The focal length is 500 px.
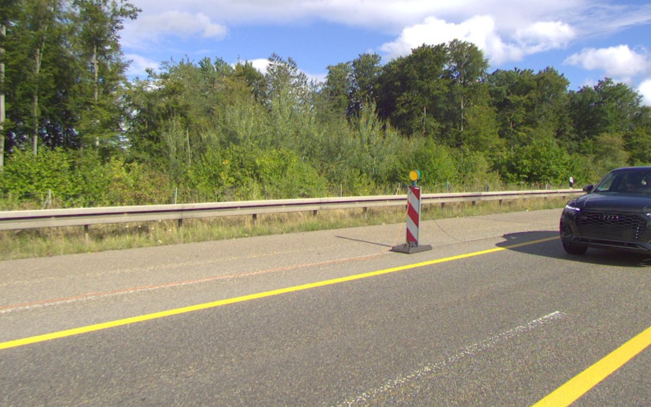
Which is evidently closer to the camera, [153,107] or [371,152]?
[371,152]

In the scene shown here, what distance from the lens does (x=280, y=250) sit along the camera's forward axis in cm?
911

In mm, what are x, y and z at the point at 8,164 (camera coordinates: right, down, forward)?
(-12273, -1438, 18840)

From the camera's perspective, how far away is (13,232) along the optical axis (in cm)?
897

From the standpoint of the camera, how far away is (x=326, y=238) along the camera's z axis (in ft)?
35.4

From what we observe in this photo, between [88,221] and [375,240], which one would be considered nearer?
[88,221]

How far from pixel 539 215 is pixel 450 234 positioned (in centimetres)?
648

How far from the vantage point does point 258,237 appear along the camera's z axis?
10.7 m

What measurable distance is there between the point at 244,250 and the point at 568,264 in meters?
5.41

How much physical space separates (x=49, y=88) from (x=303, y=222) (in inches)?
2451

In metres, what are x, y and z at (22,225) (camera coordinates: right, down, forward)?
(-5.22, 0.36, 8.43)

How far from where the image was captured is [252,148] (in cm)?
2684

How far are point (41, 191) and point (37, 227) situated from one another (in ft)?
35.7

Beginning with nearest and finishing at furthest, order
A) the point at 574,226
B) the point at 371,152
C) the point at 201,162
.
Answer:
the point at 574,226 < the point at 201,162 < the point at 371,152

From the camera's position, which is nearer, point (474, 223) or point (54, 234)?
point (54, 234)

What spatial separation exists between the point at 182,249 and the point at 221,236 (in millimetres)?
1714

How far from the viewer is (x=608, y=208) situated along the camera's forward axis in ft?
28.6

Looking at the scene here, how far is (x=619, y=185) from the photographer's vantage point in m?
10.8

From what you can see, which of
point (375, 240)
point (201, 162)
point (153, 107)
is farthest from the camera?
point (153, 107)

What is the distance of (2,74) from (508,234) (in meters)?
57.7

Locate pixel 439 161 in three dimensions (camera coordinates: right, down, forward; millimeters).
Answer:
(6460, -2343, 29042)

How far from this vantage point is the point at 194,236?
34.8ft

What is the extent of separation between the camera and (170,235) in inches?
401
